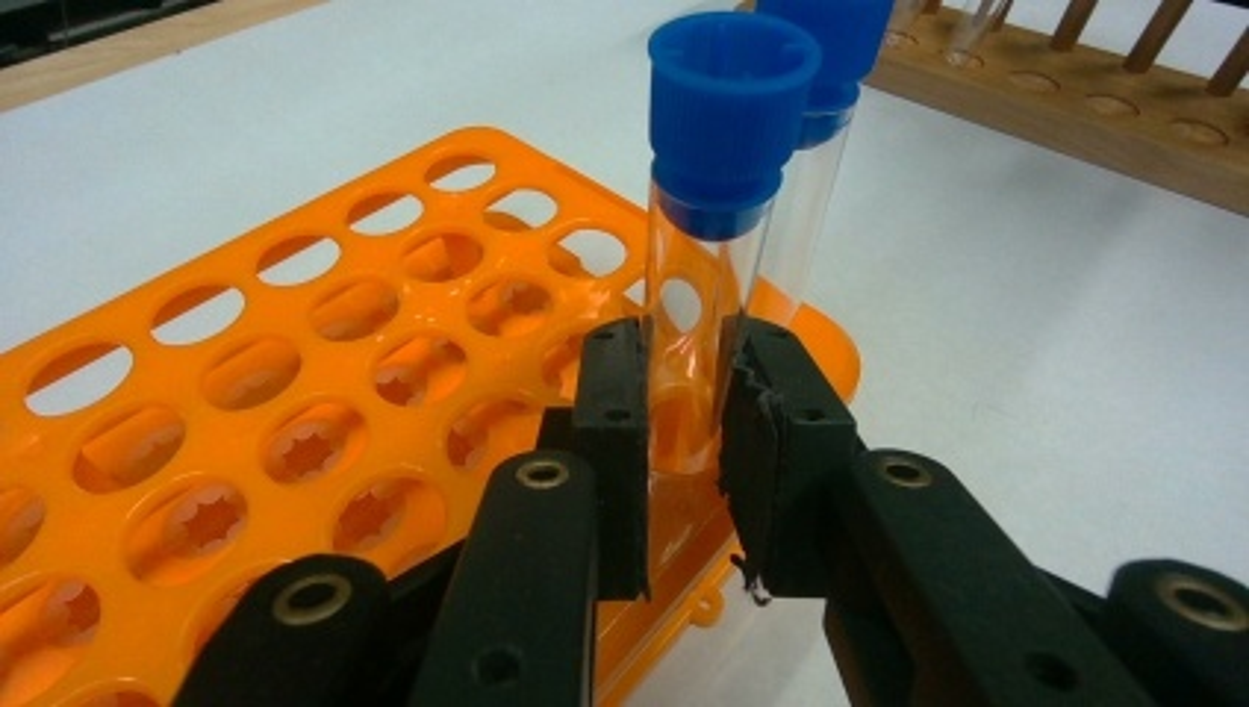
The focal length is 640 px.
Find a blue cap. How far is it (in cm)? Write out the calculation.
Location: (734, 60)
Opposite edges: (652, 126), (799, 126)
Size in pixels = 799 - 652 = 147 px
Real size ≈ 1.2 cm
Depth = focal length · real size / size in pixels = 640 · 1.2 / 147 = 5.2 cm
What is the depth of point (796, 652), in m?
0.135
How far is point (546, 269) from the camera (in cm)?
14.0
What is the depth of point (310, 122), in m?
0.264
